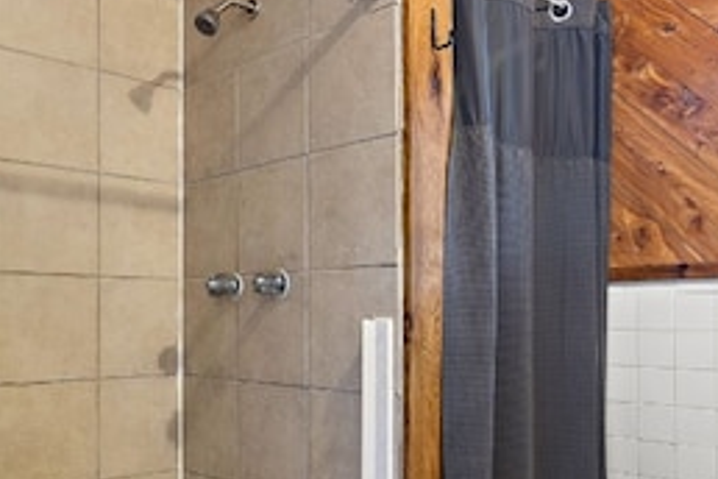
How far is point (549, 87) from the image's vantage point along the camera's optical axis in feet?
6.67

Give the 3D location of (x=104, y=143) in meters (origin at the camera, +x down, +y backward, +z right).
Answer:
(-0.27, -2.08, -0.76)

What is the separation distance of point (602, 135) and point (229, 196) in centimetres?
106

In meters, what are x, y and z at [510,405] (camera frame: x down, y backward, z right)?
(0.43, -1.79, 0.38)

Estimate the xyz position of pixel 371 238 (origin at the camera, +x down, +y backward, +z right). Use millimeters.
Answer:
(8, -1648, 22)

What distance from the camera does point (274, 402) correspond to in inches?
71.8

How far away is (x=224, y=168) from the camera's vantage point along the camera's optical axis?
207cm

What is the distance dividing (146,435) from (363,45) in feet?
4.20

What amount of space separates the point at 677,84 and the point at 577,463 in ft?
3.52

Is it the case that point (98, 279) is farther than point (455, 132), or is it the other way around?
point (98, 279)

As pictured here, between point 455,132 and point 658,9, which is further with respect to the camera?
point 658,9

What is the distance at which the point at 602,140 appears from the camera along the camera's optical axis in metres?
2.07

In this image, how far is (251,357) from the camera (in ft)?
6.27

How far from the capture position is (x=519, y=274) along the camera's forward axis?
182 centimetres

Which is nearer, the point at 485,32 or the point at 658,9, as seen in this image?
the point at 485,32

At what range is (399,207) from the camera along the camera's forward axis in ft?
5.29

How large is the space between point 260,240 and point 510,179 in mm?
668

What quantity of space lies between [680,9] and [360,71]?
979 mm

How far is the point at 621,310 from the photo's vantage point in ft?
6.94

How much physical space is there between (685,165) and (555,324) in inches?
22.0

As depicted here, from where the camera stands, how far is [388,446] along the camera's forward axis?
1528 millimetres
